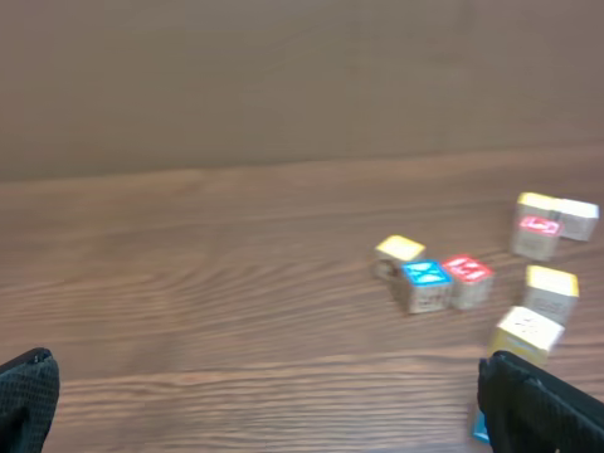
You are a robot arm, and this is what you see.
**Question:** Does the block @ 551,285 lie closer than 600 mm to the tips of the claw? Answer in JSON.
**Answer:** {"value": true}

